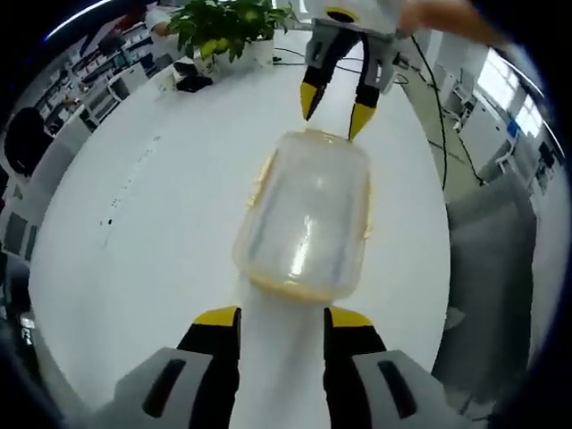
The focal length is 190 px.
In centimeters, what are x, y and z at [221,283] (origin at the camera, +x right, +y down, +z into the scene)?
(-7.3, 7.3, 20.6)

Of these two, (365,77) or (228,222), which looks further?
(228,222)

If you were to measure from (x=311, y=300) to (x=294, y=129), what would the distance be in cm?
28.1

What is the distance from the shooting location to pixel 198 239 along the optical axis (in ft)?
0.752

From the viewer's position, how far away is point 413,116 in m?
0.361

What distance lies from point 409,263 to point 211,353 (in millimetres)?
253

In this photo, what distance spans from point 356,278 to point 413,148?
302mm

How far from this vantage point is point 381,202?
0.819 ft

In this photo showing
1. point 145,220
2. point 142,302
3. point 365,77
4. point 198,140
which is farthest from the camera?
point 198,140

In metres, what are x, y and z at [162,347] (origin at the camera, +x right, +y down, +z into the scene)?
(-0.156, 0.162, 0.166)

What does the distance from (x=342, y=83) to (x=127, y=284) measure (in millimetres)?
665

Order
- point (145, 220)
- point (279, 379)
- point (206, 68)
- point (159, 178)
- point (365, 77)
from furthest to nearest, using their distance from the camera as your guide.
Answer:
point (206, 68), point (159, 178), point (145, 220), point (279, 379), point (365, 77)

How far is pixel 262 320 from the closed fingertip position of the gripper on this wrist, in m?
0.090

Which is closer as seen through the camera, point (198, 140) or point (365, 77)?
point (365, 77)

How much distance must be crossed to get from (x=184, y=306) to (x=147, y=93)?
2.662 ft

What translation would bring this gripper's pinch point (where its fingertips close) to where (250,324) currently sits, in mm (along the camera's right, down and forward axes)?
(-33, 65, 62)

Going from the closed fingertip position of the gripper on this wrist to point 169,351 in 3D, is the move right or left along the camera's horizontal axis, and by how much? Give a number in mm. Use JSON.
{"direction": "left", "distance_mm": 43}

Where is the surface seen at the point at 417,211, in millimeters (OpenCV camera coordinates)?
(213, -16, 243)

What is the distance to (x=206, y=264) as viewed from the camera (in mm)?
216

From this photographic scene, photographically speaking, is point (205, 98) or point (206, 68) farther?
point (206, 68)

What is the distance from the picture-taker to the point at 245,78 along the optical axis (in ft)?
1.409

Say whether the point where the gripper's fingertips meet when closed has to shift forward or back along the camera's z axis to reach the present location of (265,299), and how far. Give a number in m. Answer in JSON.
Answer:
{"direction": "forward", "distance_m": 0.075}

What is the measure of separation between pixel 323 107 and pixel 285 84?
14.7 centimetres

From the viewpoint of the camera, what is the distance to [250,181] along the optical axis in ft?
0.868

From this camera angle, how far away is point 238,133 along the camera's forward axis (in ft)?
1.022

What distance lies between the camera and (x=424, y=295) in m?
0.191

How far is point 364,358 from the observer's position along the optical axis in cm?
5.2
